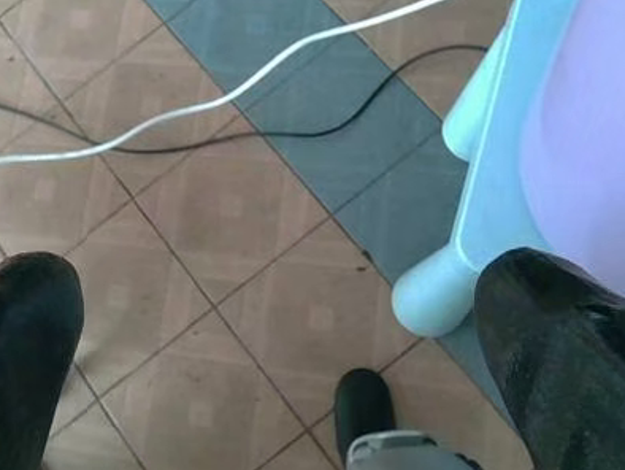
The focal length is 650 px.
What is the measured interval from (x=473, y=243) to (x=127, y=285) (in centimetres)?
49.1

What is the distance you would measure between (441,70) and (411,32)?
6.7cm

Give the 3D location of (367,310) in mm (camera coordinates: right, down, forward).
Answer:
(66, 93, 792)

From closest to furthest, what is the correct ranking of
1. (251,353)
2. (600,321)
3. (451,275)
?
(600,321) < (451,275) < (251,353)

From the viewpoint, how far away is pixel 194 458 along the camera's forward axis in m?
0.764

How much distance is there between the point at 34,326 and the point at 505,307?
0.211 ft

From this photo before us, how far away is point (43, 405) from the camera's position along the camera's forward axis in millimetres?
80

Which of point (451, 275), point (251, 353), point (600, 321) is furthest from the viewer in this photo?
point (251, 353)

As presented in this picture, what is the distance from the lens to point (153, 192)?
0.843m

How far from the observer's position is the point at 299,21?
88.5 cm

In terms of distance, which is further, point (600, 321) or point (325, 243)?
point (325, 243)

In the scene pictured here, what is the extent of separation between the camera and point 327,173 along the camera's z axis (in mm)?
835

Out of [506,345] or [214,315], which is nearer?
[506,345]

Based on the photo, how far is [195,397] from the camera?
781 millimetres

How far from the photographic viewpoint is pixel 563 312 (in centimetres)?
7.8

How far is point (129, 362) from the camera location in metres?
0.795

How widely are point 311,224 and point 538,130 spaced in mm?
449

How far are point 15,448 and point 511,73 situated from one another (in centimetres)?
49.0

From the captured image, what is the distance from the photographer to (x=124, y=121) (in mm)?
868

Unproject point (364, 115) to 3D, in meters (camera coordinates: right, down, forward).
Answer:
(0.066, -0.155, 0.849)

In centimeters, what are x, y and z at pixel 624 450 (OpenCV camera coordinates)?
(3.2, 2.2, 6.8)

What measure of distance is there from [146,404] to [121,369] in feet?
0.183
